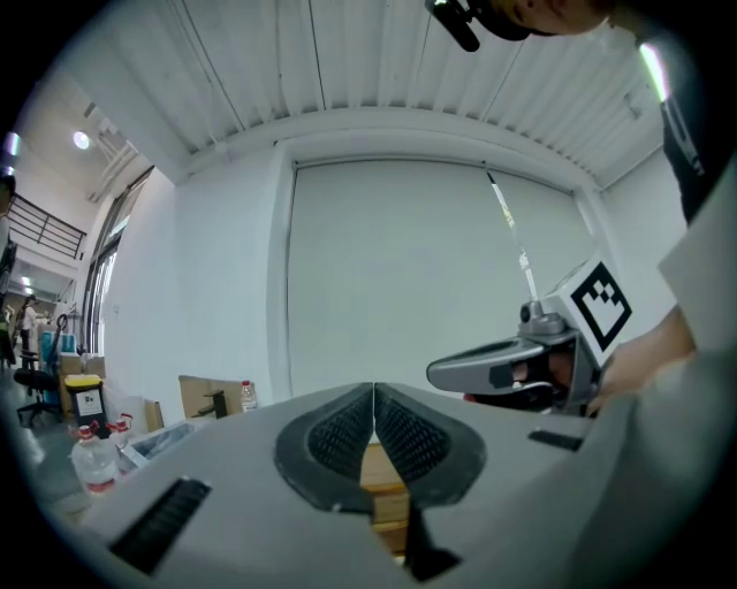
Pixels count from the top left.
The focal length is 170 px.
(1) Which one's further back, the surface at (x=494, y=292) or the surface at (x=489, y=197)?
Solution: The surface at (x=489, y=197)
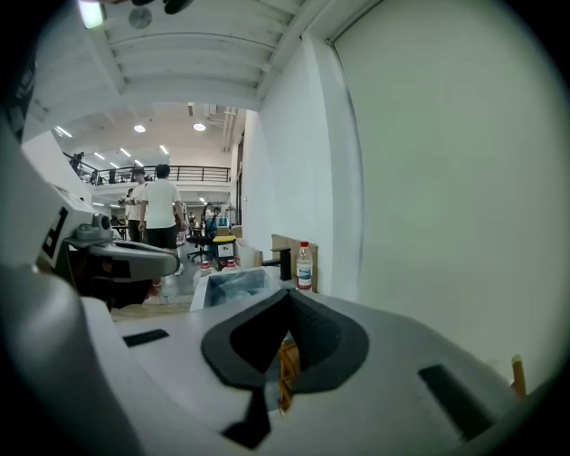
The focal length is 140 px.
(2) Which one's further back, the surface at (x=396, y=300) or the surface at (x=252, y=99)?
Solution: The surface at (x=252, y=99)
